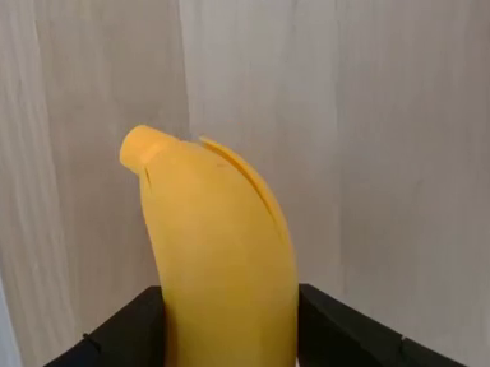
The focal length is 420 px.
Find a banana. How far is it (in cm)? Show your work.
Position in the image: (213, 215)
Opposite edges: (164, 295), (296, 281)
Apparent size = √((296 - 164)² + (295 - 281)²) = 133 px
Real size ≈ 3.0 cm
Distance = focal length × real size / apparent size = 420 × 3.0 / 133 = 9.5 cm
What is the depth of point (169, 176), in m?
0.094
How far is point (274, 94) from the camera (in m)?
0.131
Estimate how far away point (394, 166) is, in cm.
13.2
